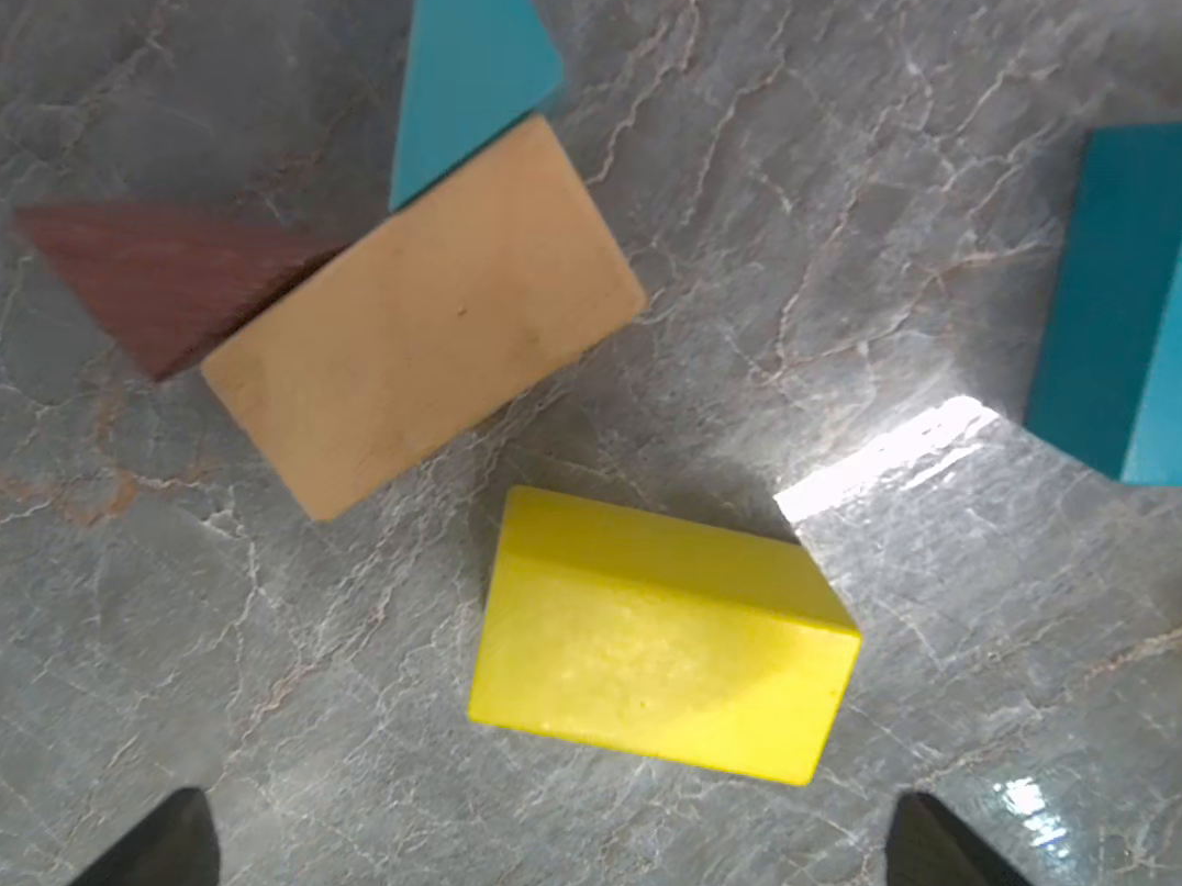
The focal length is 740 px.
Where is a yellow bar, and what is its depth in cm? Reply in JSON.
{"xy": [659, 639], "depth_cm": 11.2}
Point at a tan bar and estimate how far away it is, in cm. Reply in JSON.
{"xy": [423, 317], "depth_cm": 9.9}
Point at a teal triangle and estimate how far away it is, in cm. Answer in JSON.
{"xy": [466, 40], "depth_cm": 9.0}
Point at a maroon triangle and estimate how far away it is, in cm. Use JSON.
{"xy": [168, 283], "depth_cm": 9.8}
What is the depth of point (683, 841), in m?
0.162
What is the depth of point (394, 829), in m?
0.161
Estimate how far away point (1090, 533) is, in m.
0.141
